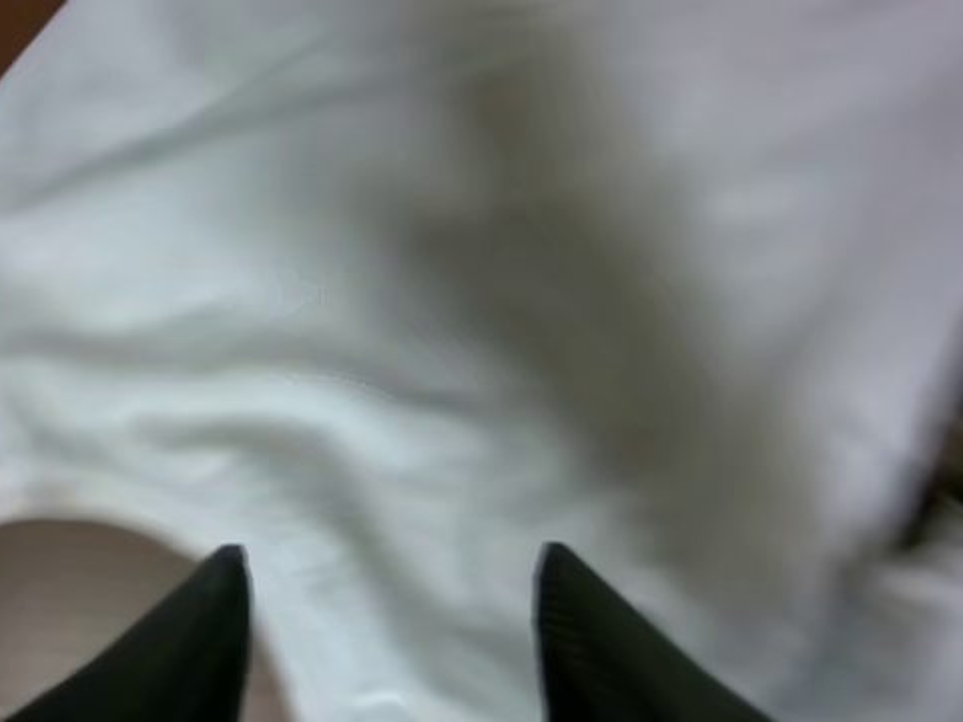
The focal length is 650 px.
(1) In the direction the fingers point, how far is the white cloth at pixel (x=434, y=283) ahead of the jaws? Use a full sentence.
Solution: Along the tool axis, the white cloth at pixel (x=434, y=283) sits beyond the tool tip by 19.0 centimeters.
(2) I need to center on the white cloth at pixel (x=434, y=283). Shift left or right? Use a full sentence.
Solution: To bring the tool in line with the white cloth at pixel (x=434, y=283), nudge it right.
